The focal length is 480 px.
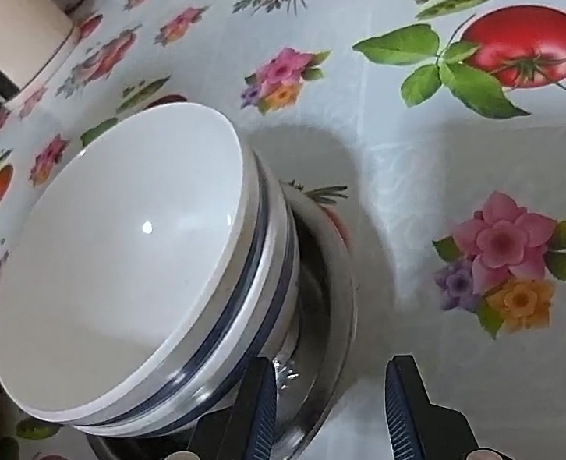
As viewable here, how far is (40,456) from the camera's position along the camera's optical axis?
0.764 feet

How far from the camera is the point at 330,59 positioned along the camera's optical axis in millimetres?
269

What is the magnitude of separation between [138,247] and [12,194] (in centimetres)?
31.7

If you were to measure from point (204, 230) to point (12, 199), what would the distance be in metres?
0.330

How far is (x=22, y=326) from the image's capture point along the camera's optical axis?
0.147 metres

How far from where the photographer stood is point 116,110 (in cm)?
37.2

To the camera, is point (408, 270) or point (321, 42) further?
point (321, 42)

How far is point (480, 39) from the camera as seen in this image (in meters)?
0.221

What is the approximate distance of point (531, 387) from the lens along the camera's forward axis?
0.137m

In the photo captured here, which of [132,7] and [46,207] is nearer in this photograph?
[46,207]

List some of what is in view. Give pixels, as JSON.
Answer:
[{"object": "steel bowl", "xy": [326, 341]}]

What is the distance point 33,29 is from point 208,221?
49.3 centimetres

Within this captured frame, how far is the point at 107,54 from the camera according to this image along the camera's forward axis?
454 millimetres

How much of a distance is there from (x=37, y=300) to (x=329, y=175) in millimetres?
139

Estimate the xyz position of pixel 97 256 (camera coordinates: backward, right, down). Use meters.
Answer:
(-0.171, -0.070, 0.009)

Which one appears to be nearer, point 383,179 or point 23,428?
point 383,179

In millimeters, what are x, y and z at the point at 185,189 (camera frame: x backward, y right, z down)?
(-167, -34, -14)

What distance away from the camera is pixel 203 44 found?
35.4 cm
